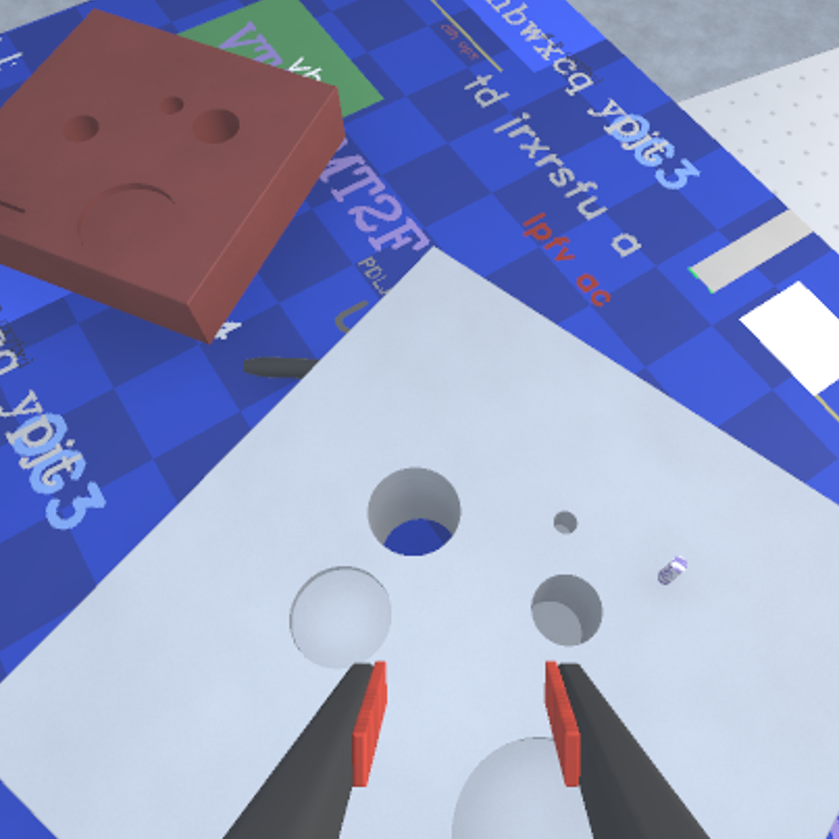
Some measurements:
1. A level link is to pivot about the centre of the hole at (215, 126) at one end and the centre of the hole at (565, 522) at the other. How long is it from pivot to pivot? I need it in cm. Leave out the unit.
23.5
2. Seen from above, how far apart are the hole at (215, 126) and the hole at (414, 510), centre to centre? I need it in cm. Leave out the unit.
20.7
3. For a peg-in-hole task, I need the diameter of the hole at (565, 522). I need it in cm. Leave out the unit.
0.8
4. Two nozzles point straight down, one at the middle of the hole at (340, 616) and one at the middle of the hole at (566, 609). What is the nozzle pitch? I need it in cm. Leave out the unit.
6.7
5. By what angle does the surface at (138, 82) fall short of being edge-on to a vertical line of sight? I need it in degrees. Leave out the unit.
90
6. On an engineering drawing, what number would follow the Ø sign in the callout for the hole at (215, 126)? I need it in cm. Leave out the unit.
2.1
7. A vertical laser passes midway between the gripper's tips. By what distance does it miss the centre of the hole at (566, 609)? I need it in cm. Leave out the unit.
4.1
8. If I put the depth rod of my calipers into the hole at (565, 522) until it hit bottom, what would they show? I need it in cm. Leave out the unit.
1.4
